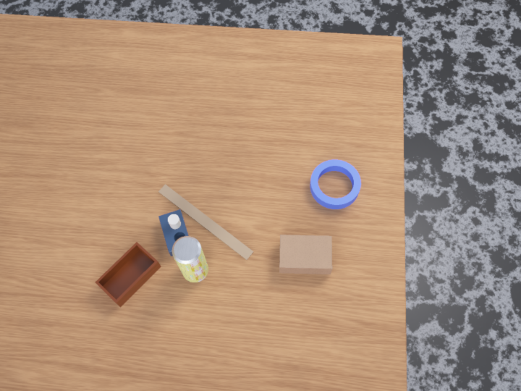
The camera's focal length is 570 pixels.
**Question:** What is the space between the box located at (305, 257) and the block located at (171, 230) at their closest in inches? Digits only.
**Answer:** 7.0

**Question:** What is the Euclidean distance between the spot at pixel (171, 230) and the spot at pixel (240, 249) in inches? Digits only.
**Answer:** 5.7

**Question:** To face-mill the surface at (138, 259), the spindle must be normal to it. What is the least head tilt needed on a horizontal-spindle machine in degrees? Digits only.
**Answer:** 90

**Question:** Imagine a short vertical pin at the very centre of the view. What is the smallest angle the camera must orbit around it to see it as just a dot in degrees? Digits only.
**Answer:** 24

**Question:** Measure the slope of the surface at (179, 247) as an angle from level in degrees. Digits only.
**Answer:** 1

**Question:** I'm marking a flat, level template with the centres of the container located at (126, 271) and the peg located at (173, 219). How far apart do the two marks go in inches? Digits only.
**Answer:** 5.4

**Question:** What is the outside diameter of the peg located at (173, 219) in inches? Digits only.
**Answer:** 0.9

